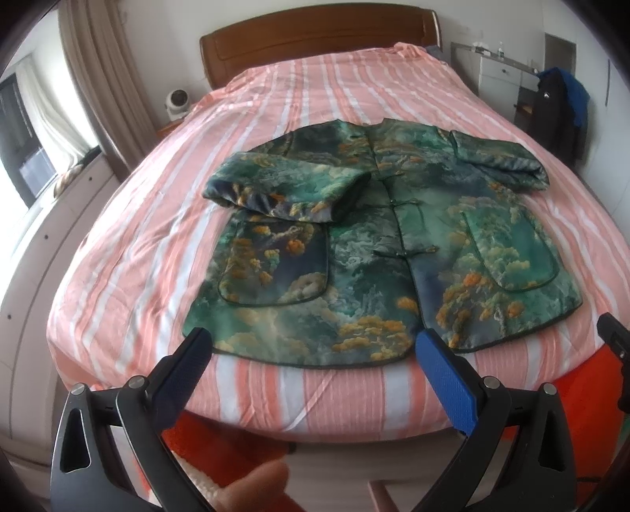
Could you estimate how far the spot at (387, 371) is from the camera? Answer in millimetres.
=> 232 mm
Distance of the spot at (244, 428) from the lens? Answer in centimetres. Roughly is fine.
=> 24 cm
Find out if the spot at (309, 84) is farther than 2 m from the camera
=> no
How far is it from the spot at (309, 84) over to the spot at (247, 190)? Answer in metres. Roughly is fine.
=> 1.17 m
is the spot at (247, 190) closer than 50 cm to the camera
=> yes
